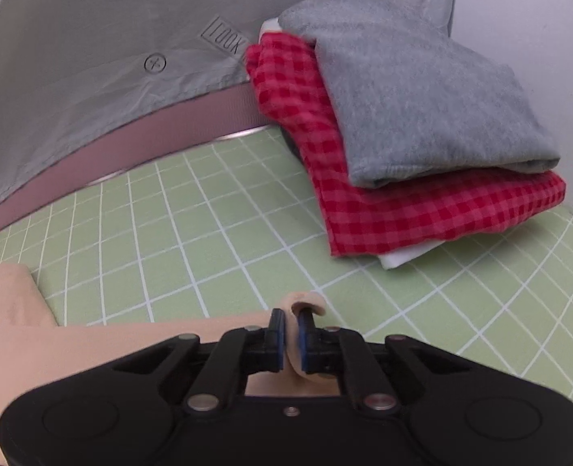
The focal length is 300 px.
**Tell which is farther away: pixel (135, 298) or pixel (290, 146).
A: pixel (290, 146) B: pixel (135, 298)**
A

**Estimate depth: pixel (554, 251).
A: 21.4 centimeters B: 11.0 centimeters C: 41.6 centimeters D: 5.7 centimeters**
A

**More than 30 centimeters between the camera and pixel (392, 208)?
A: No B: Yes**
A

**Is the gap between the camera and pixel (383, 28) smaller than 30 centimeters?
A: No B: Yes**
B

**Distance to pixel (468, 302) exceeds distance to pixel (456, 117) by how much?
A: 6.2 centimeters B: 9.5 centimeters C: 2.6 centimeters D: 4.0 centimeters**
C

